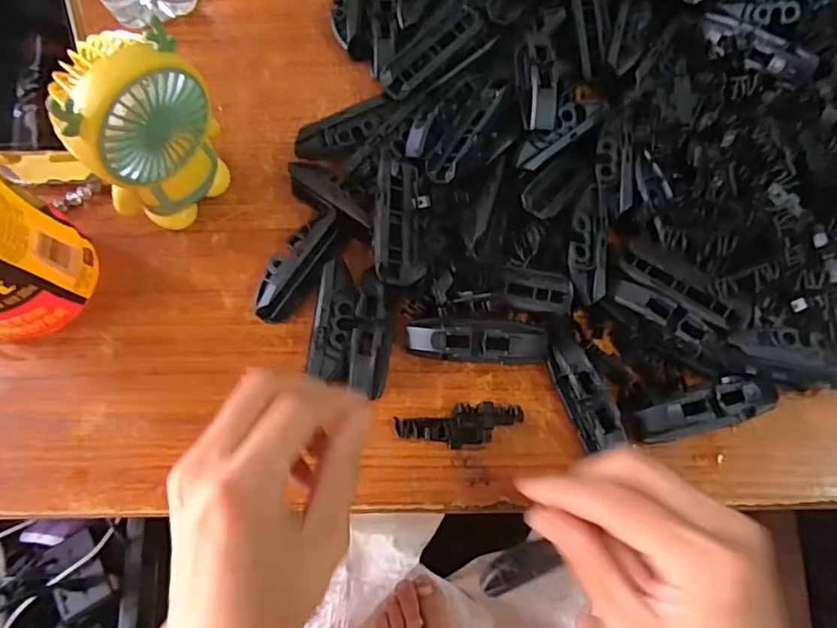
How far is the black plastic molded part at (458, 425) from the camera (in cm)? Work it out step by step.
Opposite edges: (397, 436), (524, 415)
True size ≈ 6.5 cm
Size in pixels = √((524 − 397)² + (436 − 415)²) = 129 px
Focal length ≈ 580 px
Depth = focal length × true size ÷ size in pixels = 580 × 6.5 ÷ 129 = 29.2 cm
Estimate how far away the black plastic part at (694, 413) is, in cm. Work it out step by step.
Opposite edges: (634, 435), (771, 384)
True size ≈ 7.3 cm
Size in pixels = √((771 − 634)² + (435 − 384)²) = 146 px
Depth = focal length × true size ÷ size in pixels = 580 × 7.3 ÷ 146 = 29.0 cm
